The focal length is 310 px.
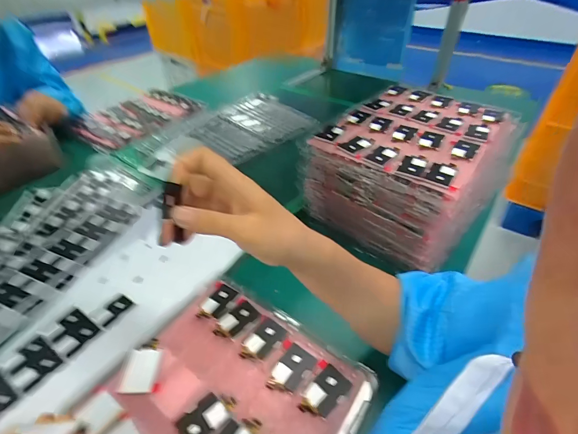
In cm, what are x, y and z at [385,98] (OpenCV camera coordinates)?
(18.5, -22.7, 59.7)

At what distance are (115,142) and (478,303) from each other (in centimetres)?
80.8

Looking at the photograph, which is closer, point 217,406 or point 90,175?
point 217,406

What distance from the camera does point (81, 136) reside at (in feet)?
2.537

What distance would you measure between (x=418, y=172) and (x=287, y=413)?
0.327 m

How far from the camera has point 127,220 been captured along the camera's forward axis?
1.857 ft

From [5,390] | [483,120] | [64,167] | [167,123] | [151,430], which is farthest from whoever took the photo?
[167,123]

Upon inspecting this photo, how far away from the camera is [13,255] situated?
0.493 metres

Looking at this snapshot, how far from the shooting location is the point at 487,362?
18.1 cm

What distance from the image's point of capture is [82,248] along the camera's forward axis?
507mm

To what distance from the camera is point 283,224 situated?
25.6 cm

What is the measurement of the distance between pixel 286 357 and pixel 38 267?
1.310ft

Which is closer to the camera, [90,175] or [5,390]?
[5,390]

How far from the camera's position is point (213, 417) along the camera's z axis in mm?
315

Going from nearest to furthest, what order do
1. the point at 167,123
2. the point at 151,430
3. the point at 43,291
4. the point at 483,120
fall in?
the point at 151,430 → the point at 43,291 → the point at 483,120 → the point at 167,123

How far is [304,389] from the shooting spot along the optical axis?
1.095ft

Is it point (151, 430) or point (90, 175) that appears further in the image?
point (90, 175)

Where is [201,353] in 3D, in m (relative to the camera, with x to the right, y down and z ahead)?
(-0.102, 0.159, 0.366)

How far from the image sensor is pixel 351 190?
0.483m

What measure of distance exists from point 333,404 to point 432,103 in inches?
20.47

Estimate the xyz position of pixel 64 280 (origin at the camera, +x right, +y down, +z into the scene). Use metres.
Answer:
(-0.335, 0.094, 0.468)

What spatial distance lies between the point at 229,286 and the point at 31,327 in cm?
25.7

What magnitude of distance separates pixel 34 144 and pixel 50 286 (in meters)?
0.372
